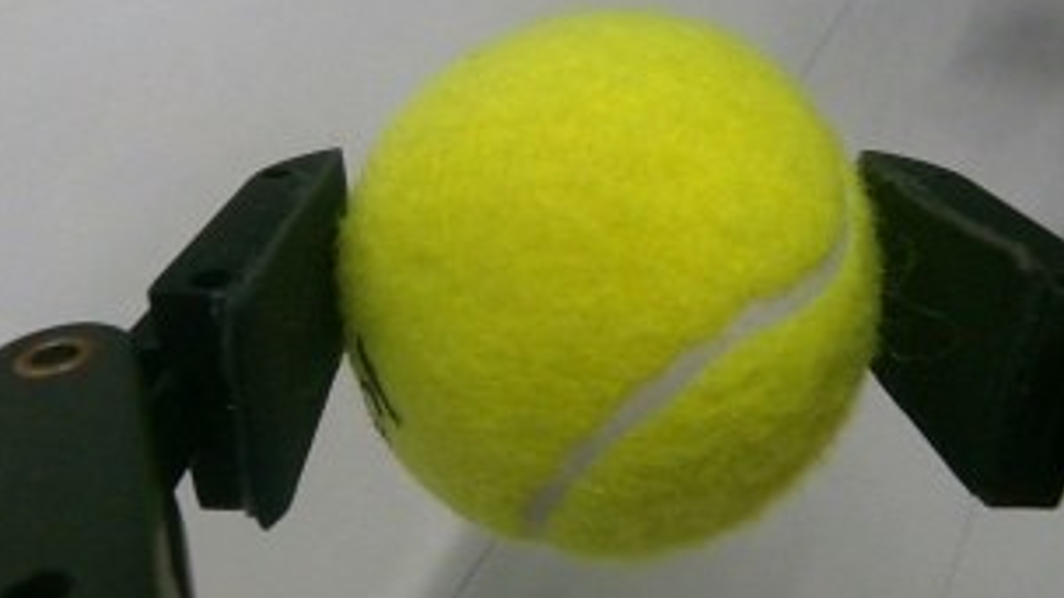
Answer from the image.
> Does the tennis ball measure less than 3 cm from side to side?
No.
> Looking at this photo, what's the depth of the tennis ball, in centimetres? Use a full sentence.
The picture puts the tennis ball at a depth of 7.7 cm.
